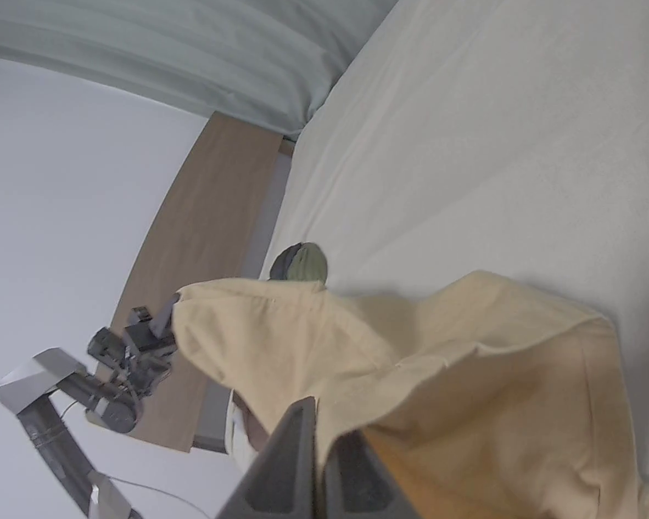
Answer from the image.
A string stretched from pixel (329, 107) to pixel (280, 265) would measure 722 millimeters.
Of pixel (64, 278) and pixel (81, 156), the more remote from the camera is pixel (81, 156).
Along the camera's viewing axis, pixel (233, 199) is 1203 millimeters out.
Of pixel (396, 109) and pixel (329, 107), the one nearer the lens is pixel (396, 109).
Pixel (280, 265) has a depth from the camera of 695 millimeters.
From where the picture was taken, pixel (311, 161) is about 979 millimeters away.
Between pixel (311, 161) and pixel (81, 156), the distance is 1078 millimeters.
